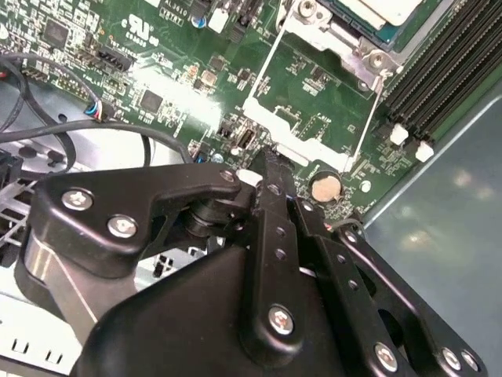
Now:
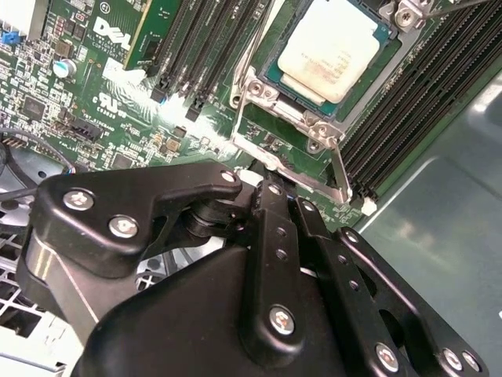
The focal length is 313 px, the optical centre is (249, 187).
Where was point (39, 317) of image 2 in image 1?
hidden
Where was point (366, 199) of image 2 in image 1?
[422, 143]
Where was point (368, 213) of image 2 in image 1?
[422, 159]
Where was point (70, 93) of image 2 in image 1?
[96, 15]
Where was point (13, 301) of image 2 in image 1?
hidden
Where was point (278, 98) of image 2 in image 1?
[331, 21]
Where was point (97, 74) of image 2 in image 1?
out of view
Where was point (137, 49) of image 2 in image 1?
out of view
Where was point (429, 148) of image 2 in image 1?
[496, 85]
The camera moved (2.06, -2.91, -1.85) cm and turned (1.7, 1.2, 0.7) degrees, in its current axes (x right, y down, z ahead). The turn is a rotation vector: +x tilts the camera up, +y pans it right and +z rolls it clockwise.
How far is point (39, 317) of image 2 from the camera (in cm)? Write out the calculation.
Match in image 1: hidden, so can't triangulate
Depth by eye ≈ 18.5 cm
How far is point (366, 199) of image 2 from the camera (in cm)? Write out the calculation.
Match in image 1: (422, 143)
Lens distortion: small
With the camera's turn undone = (422, 143) rotated by (-1.7, -1.2, -0.7) degrees = (412, 151)
Disparity in y = 151 − 199 = -48 px
Pixels from centre = 151 − 187 = -36 px
Depth = (focal length × move down − pixels from centre × move ahead) ÷ disparity = (313 × (-2.91) − (-36) × (-1.85)) ÷ (-48) = (-910.83 − 66.6) ÷ (-48) = -977.43 ÷ (-48) = 20.4 cm
